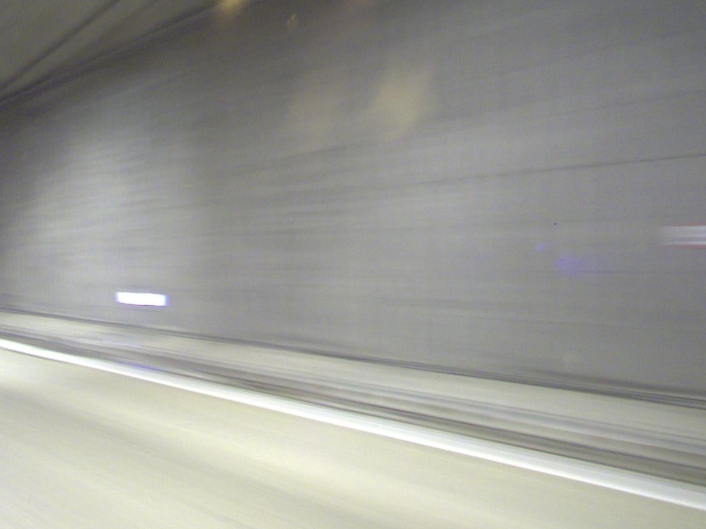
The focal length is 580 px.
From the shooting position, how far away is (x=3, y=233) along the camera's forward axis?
41.8 feet

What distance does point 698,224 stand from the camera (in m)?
5.13

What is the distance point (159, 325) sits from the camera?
9408 millimetres

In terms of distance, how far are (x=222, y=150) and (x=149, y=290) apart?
2890mm

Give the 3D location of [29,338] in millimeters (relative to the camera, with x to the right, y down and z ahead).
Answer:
(-5831, 1307, 9907)

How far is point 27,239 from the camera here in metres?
12.1

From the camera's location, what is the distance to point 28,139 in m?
11.8

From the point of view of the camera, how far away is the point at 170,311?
9188mm

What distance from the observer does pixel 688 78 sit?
5.08 m

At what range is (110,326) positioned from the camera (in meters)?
10.2

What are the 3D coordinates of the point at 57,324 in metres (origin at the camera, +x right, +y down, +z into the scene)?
(-6.03, 1.19, 11.29)

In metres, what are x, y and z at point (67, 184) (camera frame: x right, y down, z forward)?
(-5.67, -1.55, 10.93)

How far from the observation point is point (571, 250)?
5684 mm
